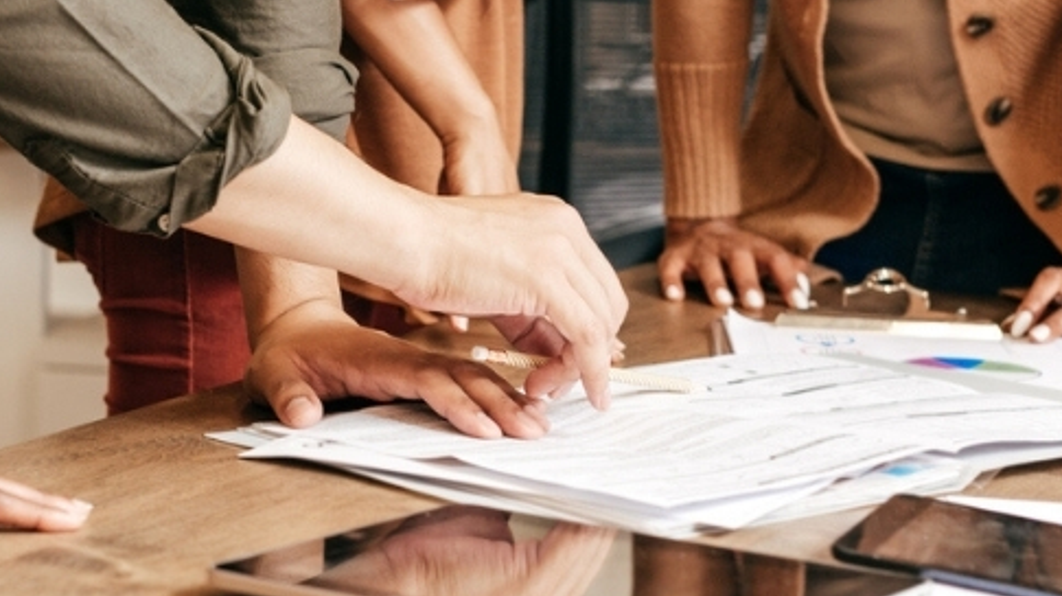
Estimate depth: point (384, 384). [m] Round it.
about 1.45 m

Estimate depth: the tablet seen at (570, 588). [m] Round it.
about 1.08 m

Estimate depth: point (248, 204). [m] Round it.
about 1.29 m

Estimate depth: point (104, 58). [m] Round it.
about 1.23 m

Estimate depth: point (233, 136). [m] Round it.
about 1.26 m

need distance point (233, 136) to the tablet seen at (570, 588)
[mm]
about 275 mm

